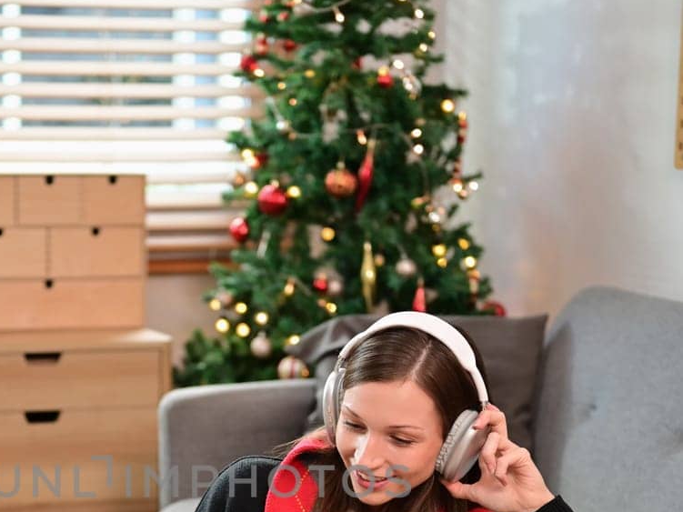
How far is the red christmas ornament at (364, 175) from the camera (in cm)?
379.1
